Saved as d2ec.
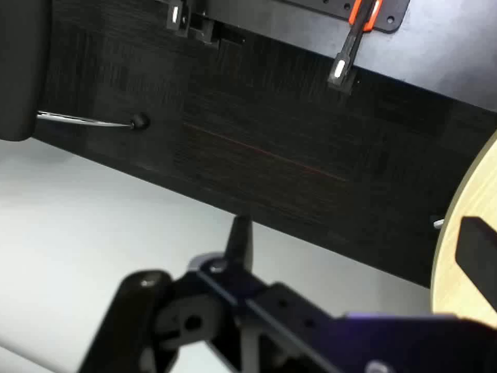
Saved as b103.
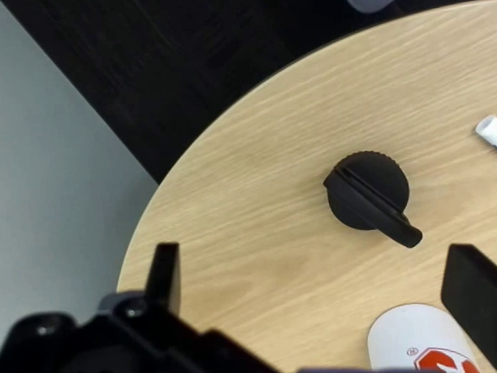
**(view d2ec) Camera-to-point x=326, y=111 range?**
Depth: 1.097m.

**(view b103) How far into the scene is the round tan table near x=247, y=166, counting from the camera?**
Around 0.447m.

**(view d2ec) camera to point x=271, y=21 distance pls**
Close to 0.453m.

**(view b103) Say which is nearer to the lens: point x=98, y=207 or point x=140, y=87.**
Point x=98, y=207.

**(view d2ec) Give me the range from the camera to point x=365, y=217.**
It's about 1.153m away.

